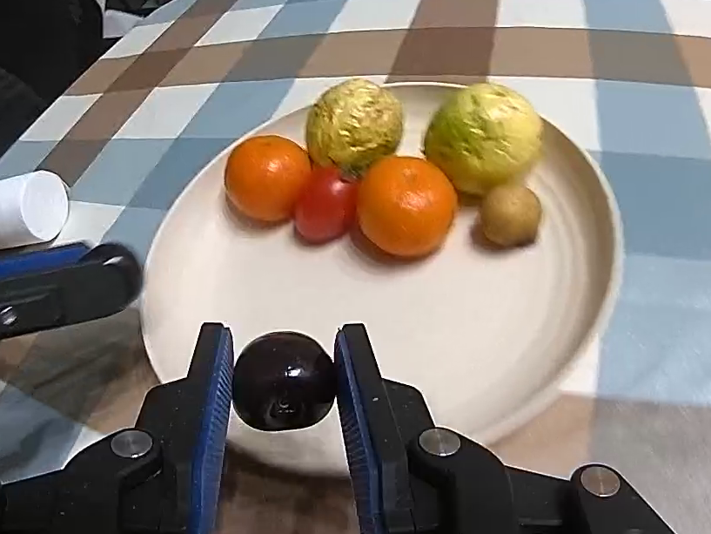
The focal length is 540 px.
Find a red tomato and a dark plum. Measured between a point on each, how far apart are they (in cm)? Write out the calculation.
Red tomato: pixel (326, 205), depth ≈ 22.9 cm
Dark plum: pixel (284, 381), depth ≈ 11.9 cm
Offset across the image ≈ 4.7 cm
Depth offset = 22.9 − 11.9 = 11.0 cm
Total distance = √(offset across the image² + depth offset²) = √(4.7² + 11.0²) = 12.0 cm
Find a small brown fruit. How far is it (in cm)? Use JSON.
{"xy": [510, 212], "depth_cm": 19.5}
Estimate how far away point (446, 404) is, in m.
0.17
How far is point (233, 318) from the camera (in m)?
0.23
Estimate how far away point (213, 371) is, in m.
0.10
